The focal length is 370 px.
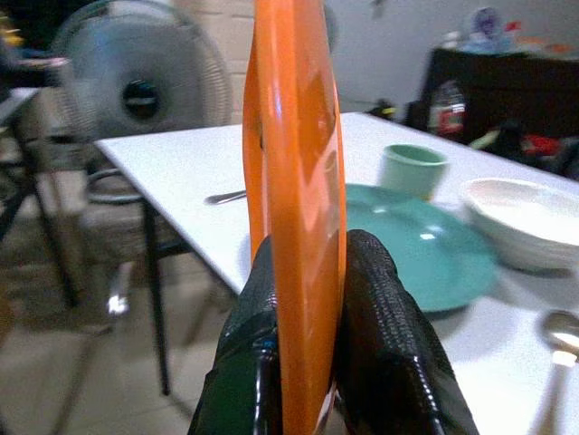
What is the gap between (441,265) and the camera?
1.294 ft

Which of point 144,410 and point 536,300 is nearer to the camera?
point 536,300

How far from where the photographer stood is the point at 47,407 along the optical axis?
0.92 meters

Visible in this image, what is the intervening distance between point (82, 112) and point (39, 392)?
727mm

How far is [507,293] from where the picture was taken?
0.38 meters

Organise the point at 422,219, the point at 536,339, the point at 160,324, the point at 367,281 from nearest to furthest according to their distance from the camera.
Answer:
the point at 367,281, the point at 536,339, the point at 422,219, the point at 160,324

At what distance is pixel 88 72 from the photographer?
916 millimetres

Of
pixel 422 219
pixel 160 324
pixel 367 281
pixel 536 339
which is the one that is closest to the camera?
pixel 367 281

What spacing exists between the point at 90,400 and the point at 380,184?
3.033 feet

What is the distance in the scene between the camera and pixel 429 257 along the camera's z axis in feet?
1.34

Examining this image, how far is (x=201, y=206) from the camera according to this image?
0.49 metres

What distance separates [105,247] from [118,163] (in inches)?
15.72

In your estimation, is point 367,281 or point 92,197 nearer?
point 367,281

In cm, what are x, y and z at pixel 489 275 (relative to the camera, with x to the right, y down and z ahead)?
(19.1, 5.4, 34.7)

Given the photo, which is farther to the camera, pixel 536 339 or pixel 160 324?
pixel 160 324

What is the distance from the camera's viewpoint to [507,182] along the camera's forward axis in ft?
1.59

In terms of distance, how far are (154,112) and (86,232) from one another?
0.37 m

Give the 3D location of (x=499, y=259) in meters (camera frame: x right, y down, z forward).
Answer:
(0.241, 0.048, 0.418)

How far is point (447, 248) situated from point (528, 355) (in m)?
0.13

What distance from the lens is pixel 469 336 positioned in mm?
322

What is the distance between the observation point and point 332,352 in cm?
6.6

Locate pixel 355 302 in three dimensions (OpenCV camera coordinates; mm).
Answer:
(12, 15, 66)

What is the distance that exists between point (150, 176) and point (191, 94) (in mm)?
540
